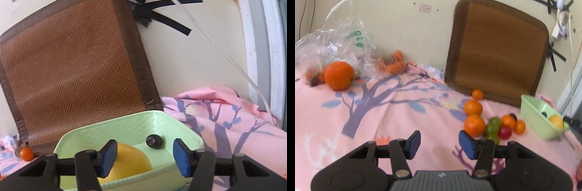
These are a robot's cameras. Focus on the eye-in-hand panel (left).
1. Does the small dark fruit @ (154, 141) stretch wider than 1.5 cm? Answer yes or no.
yes
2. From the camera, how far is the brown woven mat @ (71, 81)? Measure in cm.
about 36.9 cm
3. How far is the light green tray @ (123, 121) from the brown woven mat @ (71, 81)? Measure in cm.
about 16.0 cm
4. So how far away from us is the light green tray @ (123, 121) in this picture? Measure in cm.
about 30.4 cm
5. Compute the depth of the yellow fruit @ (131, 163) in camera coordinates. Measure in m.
about 0.160 m
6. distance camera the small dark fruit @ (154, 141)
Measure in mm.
about 270 mm
